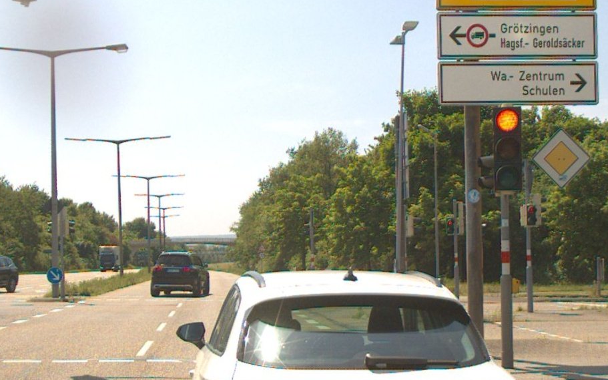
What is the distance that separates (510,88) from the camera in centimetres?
1733

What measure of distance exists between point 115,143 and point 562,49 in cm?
5474

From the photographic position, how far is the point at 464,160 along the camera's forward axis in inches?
2499

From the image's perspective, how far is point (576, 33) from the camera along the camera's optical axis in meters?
17.6

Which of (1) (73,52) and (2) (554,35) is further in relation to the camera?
(1) (73,52)

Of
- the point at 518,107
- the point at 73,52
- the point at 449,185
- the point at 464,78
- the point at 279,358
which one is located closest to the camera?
the point at 279,358

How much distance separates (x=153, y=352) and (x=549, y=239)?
46631mm

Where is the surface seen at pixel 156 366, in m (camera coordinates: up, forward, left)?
(-2.42, 15.40, 2.13)

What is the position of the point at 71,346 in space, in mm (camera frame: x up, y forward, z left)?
(-2613, 18709, 4098)

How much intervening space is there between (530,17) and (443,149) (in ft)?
144

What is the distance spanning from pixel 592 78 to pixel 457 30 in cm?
230

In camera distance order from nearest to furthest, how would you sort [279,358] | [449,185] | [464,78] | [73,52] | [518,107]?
[279,358] → [518,107] → [464,78] → [73,52] → [449,185]

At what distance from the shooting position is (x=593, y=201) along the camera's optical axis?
184 feet

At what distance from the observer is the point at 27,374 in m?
14.1

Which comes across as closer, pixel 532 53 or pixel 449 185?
pixel 532 53

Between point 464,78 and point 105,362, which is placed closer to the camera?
point 105,362

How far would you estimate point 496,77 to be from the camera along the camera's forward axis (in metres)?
17.3

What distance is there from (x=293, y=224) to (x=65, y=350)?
56.9 m

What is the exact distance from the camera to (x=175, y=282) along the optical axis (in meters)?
43.8

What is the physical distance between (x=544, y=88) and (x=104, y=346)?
8.60m

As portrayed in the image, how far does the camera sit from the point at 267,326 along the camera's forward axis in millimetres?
5120

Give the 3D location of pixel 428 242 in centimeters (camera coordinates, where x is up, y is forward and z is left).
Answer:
(-276, 5982, -688)

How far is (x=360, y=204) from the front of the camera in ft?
214
